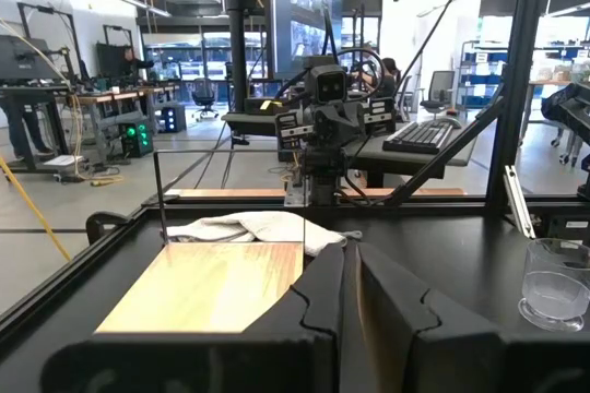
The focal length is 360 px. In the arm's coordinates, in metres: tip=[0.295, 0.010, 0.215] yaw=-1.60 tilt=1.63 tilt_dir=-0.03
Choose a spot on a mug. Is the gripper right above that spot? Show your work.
Mug: pixel (563, 273)
Going straight down, the gripper lands: below the picture
Gap right in the picture ≈ 0.259 m
Gap up in the picture ≈ 0.251 m
Picture right, in the arm's axes = (cos(yaw), sin(yaw)) = (cos(-1.60), sin(-1.60)) = (-0.029, -1.000)
Picture up, in the arm's axes = (-sin(yaw), cos(yaw)) = (1.000, -0.029)
Move = gap right × picture right + gap up × picture up = 0.259 × (-0.029, -1.000) + 0.251 × (1.000, -0.029) = (0.243, -0.266) m
New position = tip + move = (0.295, 0.010) + (0.243, -0.266) = (0.538, -0.256) m
Length of the move = √(0.243² + (-0.266)²) = 0.360 m
Lined up (within 0.02 m)? 0.360 ≥ 0.02, so no
